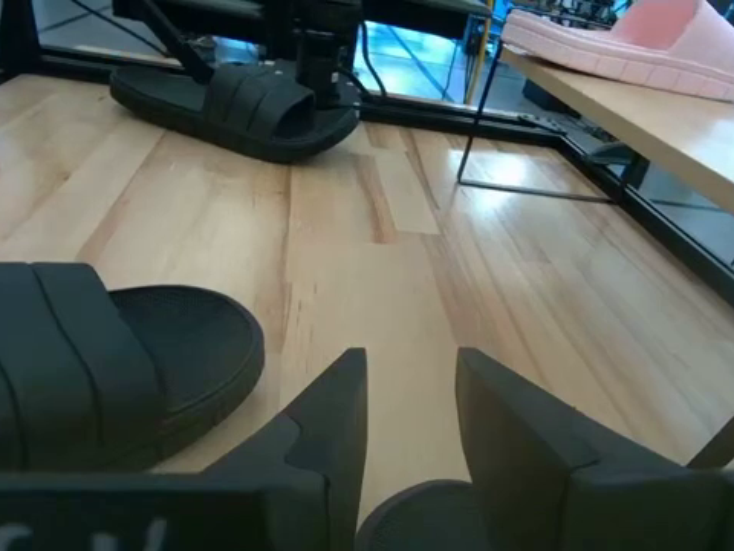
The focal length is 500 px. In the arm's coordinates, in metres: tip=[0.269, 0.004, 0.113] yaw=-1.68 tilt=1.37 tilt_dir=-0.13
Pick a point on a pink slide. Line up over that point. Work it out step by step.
Pink slide: at (669, 58)
Going straight down, the gripper lands: below the picture
Gap right in the picture ≈ 0.213 m
Gap up in the picture ≈ 0.329 m
Picture right, in the arm's axes = (cos(yaw), sin(yaw)) = (cos(-1.68), sin(-1.68)) = (-0.109, -0.994)
Picture up, in the arm's axes = (-sin(yaw), cos(yaw)) = (0.994, -0.109)
Move = gap right × picture right + gap up × picture up = 0.213 × (-0.109, -0.994) + 0.329 × (0.994, -0.109) = (0.304, -0.248) m
Target = tip + move = (0.269, 0.004) + (0.304, -0.248) = (0.573, -0.244) m
Distance to move = √(0.304² + (-0.248)²) = 0.392 m
Lined up before moving (within 0.02 m)? 0.392 ≥ 0.02, so no
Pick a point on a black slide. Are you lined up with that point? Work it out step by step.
Black slide: at (250, 114)
Going straight down, the gripper lands: below the picture
Gap right in the picture ≈ -0.126 m
Gap up in the picture ≈ 0.420 m
Picture right, in the arm's axes = (cos(yaw), sin(yaw)) = (cos(-1.68), sin(-1.68)) = (-0.109, -0.994)
Picture up, in the arm's axes = (-sin(yaw), cos(yaw)) = (0.994, -0.109)
Move = gap right × picture right + gap up × picture up = -0.126 × (-0.109, -0.994) + 0.420 × (0.994, -0.109) = (0.431, 0.079) m
Target = tip + move = (0.269, 0.004) + (0.431, 0.079) = (0.700, 0.083) m
Distance to move = √(0.431² + 0.079²) = 0.438 m
Lined up (within 0.02 m)? 0.438 ≥ 0.02, so no
